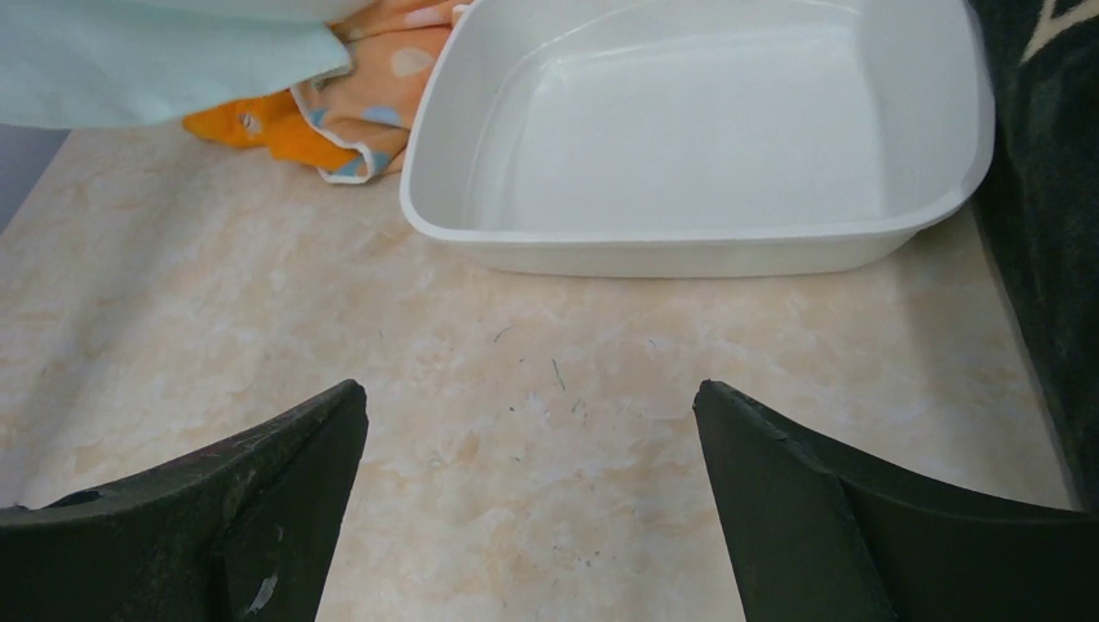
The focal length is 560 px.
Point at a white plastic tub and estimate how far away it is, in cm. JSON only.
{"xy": [657, 136], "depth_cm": 44.6}
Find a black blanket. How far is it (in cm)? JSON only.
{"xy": [1040, 191], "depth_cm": 23.1}
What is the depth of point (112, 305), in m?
0.549
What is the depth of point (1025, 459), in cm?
28.3
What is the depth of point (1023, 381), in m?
0.299
